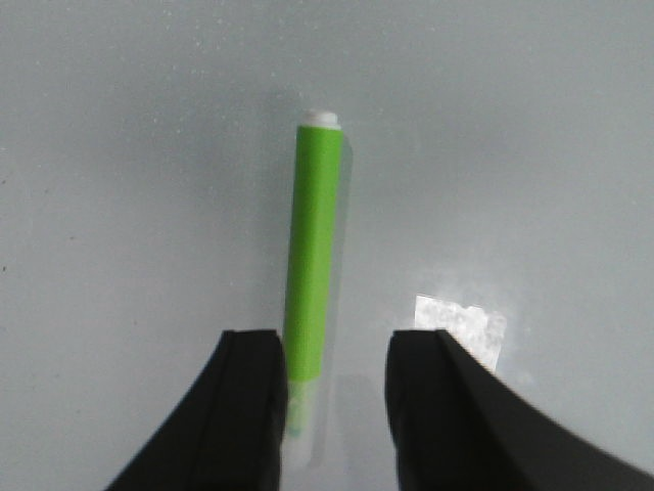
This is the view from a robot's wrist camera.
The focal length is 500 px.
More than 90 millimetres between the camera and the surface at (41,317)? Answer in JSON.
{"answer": true}

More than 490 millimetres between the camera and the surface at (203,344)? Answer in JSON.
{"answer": false}

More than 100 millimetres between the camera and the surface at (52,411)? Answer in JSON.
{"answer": true}

